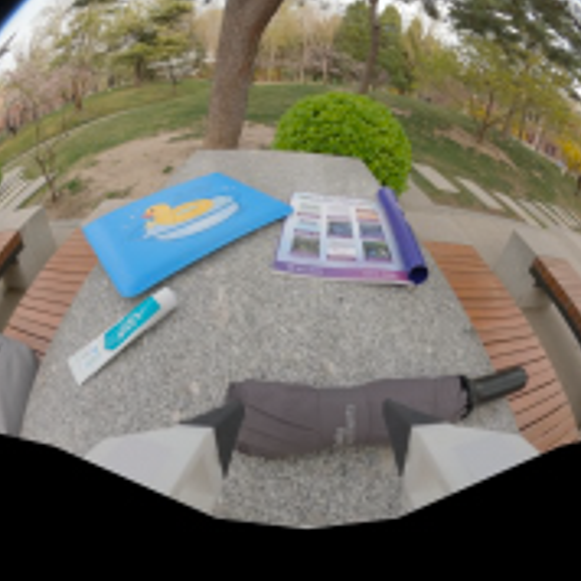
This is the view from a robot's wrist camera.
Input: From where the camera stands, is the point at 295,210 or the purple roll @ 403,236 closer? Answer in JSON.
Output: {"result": "purple roll @ 403,236"}
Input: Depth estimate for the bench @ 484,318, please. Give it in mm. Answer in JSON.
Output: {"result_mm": 850}
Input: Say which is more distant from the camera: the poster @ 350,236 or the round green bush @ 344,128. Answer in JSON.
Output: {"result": "round green bush"}
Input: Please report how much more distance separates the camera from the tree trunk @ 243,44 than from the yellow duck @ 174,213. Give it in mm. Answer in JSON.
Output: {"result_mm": 1327}
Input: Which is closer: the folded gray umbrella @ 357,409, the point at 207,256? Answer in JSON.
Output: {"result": "folded gray umbrella @ 357,409"}
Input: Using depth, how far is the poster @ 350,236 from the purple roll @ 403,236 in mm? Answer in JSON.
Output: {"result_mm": 94}
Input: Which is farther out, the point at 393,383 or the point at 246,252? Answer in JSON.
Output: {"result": "point at 246,252"}
